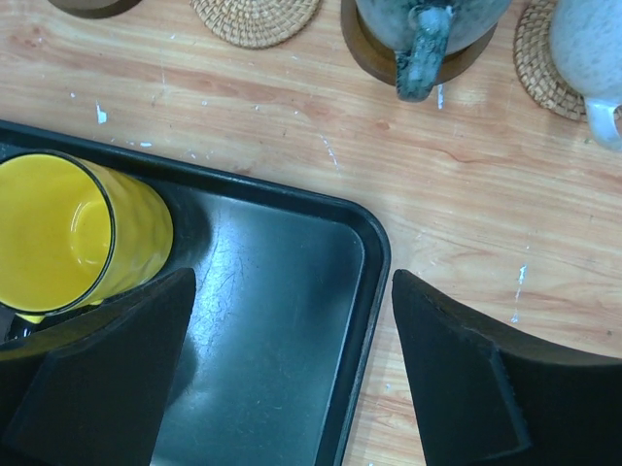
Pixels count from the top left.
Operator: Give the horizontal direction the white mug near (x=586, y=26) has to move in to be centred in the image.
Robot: Left.
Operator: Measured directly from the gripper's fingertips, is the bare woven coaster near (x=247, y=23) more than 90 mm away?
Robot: Yep.
